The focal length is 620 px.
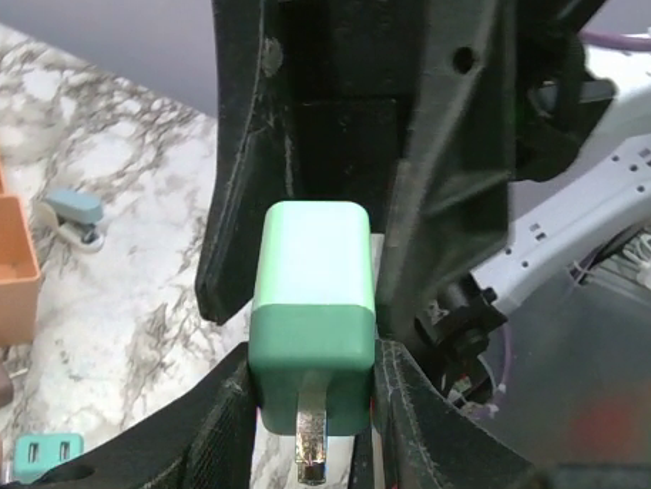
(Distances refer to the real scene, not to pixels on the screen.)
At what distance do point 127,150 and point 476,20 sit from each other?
58.5 cm

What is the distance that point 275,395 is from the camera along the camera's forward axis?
0.131 m

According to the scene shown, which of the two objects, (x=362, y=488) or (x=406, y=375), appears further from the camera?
(x=362, y=488)

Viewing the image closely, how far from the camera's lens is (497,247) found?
208 millimetres

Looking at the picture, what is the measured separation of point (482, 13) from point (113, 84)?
668 millimetres

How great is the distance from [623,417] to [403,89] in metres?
0.651

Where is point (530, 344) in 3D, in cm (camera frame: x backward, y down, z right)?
(-73.0, 12.0, 24.7)

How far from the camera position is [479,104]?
0.619 ft

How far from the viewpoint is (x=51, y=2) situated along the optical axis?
2.540 ft

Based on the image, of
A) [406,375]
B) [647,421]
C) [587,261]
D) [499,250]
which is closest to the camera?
[406,375]

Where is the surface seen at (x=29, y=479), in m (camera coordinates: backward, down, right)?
(-0.377, 0.145, -0.183)

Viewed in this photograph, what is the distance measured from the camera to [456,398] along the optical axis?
624 mm

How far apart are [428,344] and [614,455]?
0.949ft

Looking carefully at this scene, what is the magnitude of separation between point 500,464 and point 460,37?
13.4 cm

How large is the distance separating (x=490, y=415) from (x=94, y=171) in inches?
19.20

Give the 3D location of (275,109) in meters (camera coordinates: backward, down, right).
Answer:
(-0.205, -0.044, -0.016)

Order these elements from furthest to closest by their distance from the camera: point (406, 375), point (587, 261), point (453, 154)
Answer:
point (587, 261)
point (453, 154)
point (406, 375)

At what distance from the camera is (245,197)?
0.191 meters

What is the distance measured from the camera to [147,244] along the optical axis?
0.622 meters

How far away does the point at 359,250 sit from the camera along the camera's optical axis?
0.140 m

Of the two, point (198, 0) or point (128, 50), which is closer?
point (198, 0)

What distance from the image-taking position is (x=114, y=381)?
1.694 feet

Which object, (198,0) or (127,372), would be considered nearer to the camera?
(127,372)
